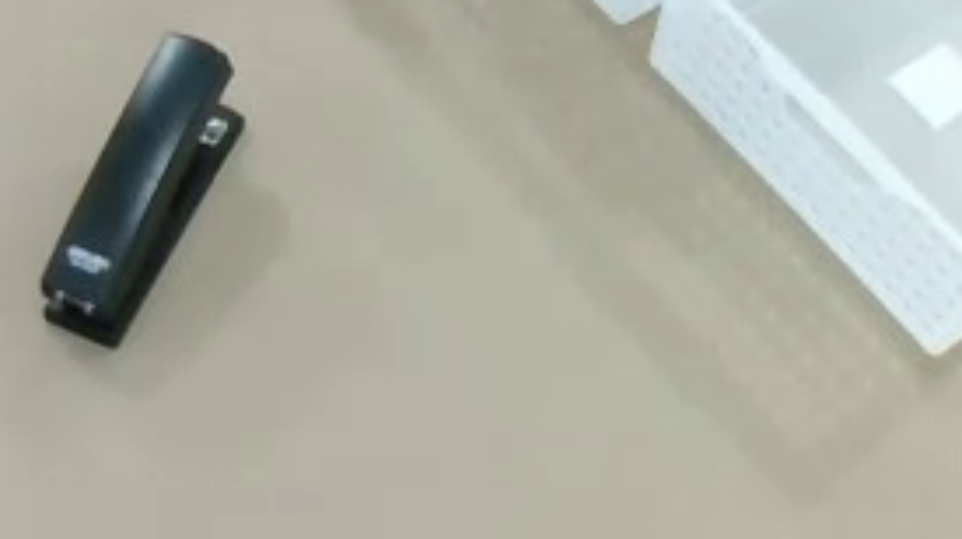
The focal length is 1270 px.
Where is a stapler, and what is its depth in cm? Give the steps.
Pixel: (141, 180)
Opposite edges: (75, 334), (218, 49)
Size in the image = √((218 − 75)² + (334 − 49)²) = 319 px
Real size ≈ 12.2 cm
Distance = focal length × real size / size in the image = 1270 × 12.2 / 319 = 48.6 cm
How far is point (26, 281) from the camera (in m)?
0.488
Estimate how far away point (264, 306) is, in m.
0.498
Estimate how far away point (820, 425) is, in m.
0.509
